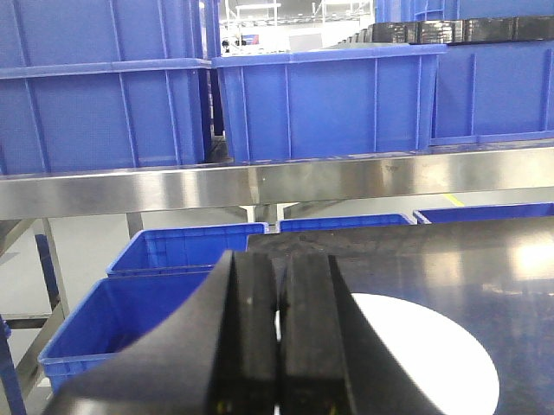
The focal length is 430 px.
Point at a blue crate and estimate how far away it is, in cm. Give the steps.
Position in the image: (347, 101)
Edges: (223, 110), (432, 96)
Span in the image = √((432 − 223)² + (110 − 96)²) = 209 px
Physical span ≈ 32.5 cm
Distance from the camera = focal length × physical span / span in the image = 430 × 32.5 / 209 = 66.9 cm
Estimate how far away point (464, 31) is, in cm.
73.3
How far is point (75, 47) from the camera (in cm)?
63.0
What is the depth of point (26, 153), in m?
0.667
